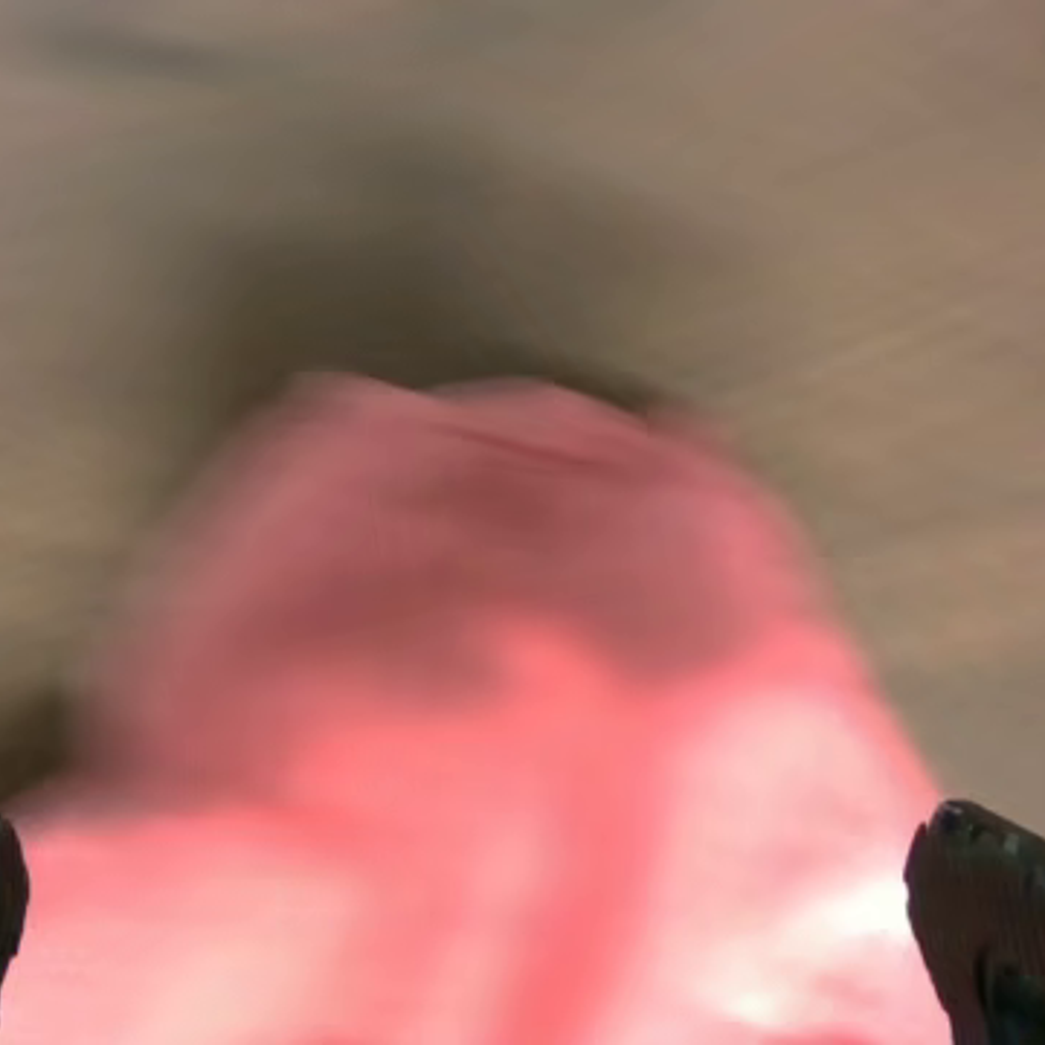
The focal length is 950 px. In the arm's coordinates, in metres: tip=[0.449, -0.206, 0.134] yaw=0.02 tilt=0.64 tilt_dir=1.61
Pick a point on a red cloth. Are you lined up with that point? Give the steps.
Red cloth: pixel (509, 785)
Spot straight below the gripper: (470, 766)
Error right in the image ≈ 0.010 m
Error up in the image ≈ -0.004 m
Image right, in the arm's axes = (cos(yaw), sin(yaw)) = (cos(0.02), sin(0.02)) = (1.000, 0.020)
Image up, in the arm's axes = (-sin(yaw), cos(yaw)) = (-0.020, 1.000)
Move = error right × image right + error up × image up = 0.010 × (1.000, 0.020) + (-0.004) × (-0.020, 1.000) = (0.010, -0.004) m
Target = tip + move = (0.449, -0.206) + (0.010, -0.004) = (0.459, -0.210) m
Length of the move = √(0.010² + (-0.004)²) = 0.011 m
Lined up (within 0.02 m)? 0.011 < 0.02, so yes
